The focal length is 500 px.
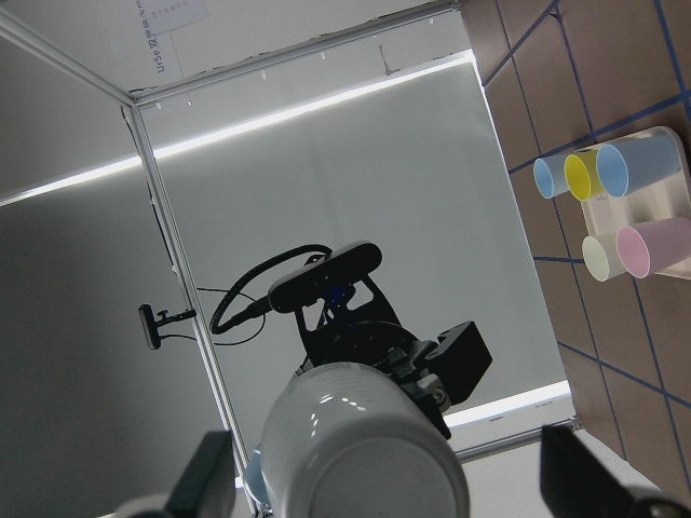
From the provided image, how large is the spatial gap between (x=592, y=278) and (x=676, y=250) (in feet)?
1.256

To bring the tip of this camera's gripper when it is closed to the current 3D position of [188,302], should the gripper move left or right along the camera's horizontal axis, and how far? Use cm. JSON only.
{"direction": "left", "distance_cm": 45.1}

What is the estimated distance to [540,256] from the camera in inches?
51.04

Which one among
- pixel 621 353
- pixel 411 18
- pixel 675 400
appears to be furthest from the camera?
pixel 411 18

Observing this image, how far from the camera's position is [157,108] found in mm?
1432

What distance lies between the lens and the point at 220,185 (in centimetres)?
211.8

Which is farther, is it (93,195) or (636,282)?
(93,195)

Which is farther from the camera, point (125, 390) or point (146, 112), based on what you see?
point (125, 390)

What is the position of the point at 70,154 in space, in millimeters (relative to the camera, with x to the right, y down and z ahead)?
(-1198, -451, 2168)

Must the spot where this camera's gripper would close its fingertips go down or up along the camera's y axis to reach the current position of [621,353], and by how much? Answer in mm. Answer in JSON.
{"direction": "down", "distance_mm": 134}

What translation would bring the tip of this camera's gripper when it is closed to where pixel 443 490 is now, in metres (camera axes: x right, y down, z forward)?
(0.025, 0.033, 0.035)

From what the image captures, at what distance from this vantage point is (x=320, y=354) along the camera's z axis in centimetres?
34.5

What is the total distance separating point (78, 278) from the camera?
218.7 centimetres

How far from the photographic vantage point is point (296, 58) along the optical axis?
55.60 inches

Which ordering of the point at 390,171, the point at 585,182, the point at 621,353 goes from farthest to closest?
the point at 390,171 > the point at 621,353 > the point at 585,182

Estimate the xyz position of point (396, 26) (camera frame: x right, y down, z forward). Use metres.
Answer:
(0.135, -0.643, 1.387)

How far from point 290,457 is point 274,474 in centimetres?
1.7

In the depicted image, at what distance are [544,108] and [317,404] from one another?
0.959 metres

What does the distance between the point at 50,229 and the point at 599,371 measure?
2184mm

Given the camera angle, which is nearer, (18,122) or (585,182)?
(585,182)

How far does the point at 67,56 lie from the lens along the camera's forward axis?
1.048m

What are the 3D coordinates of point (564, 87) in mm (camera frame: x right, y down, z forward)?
(399, -316, 925)

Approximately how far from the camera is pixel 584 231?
1.009m

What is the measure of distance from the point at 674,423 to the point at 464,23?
106.7 centimetres

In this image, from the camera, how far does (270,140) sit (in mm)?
2097

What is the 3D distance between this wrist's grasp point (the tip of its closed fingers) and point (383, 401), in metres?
0.058

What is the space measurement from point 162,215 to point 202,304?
0.888ft
